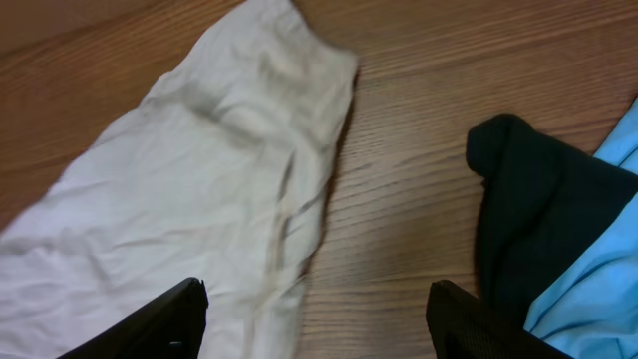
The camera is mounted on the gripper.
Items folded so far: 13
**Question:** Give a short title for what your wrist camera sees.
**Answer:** Fabrics on a wooden surface

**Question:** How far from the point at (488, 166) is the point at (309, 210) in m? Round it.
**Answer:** ~0.18 m

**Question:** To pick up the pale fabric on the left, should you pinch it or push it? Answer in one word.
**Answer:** Pinch

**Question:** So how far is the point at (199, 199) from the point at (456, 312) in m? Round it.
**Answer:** ~0.33 m

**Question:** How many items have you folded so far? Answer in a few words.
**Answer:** 13 items

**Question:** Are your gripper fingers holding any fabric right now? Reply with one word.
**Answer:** No

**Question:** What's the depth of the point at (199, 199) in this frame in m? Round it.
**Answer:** ~0.36 m

